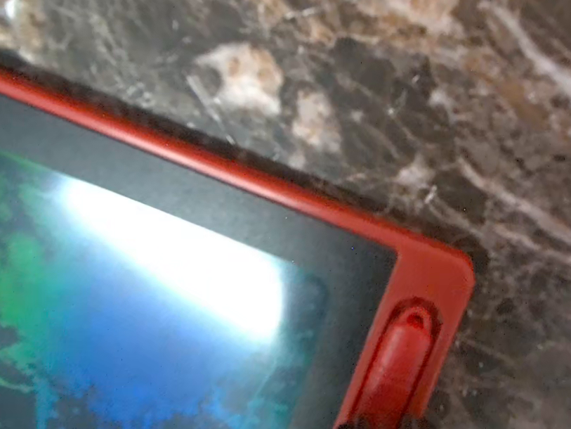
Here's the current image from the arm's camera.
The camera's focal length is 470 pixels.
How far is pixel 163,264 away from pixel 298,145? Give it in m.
0.033m
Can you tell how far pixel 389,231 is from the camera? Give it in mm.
84mm
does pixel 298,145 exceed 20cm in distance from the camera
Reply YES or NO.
NO
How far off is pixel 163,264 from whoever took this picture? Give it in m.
0.095m
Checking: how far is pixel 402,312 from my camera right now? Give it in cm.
8.6cm
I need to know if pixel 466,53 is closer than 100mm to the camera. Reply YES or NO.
YES
